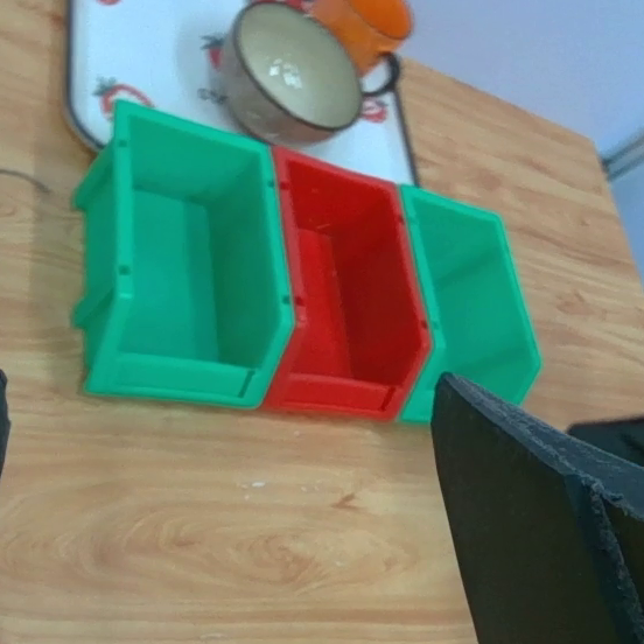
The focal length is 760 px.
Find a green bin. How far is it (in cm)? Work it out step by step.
Pixel: (183, 316)
Opposite edges: (182, 401), (185, 120)
Size in the image = √((185 - 182)² + (401 - 120)²) = 281 px
Actual size ≈ 18.5 cm
Distance = focal length · actual size / size in the image = 760 · 18.5 / 281 = 50.0 cm
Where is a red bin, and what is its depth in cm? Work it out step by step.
Pixel: (359, 340)
Opposite edges: (345, 413), (354, 173)
Size in the image = √((354 - 345)² + (413 - 173)²) = 240 px
Actual size ≈ 18.1 cm
Distance = focal length · actual size / size in the image = 760 · 18.1 / 240 = 57.3 cm
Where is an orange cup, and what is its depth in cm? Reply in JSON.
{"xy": [359, 7], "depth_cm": 69.6}
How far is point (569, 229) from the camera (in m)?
0.87
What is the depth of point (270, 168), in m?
0.53
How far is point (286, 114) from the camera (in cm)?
58.4
